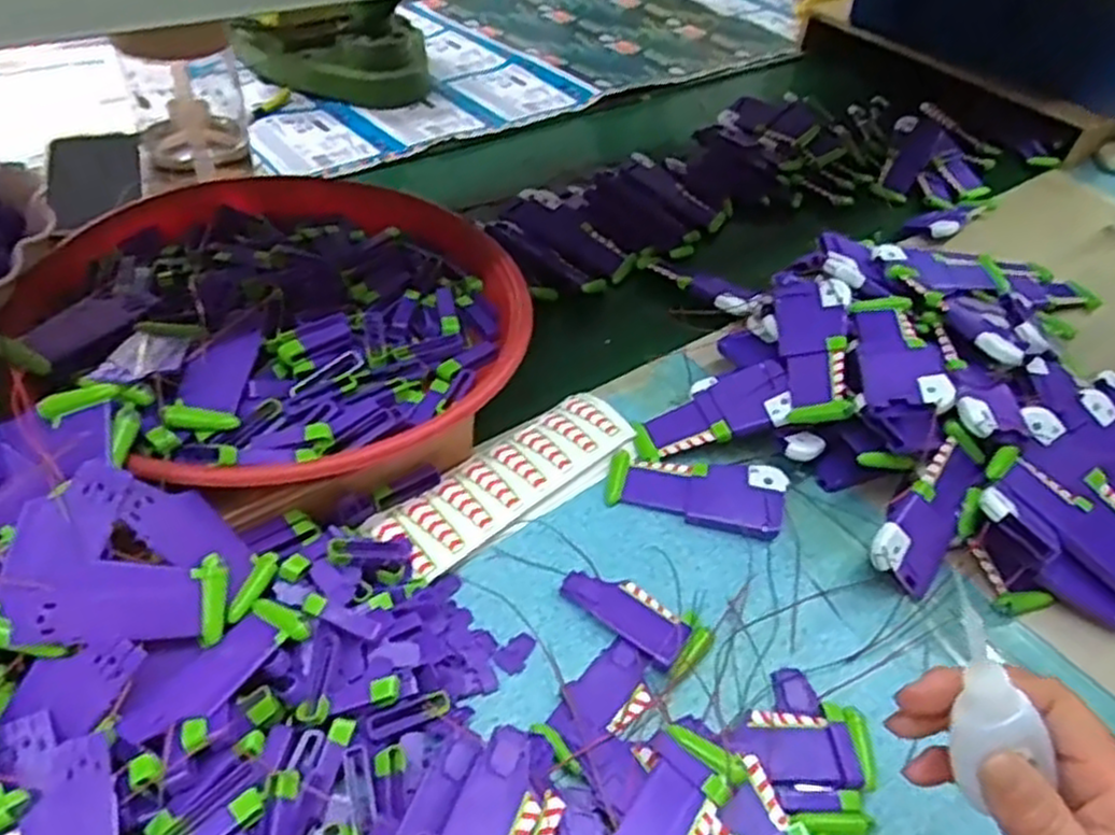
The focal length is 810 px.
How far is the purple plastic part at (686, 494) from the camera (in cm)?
55.8
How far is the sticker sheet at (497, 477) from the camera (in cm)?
54.7
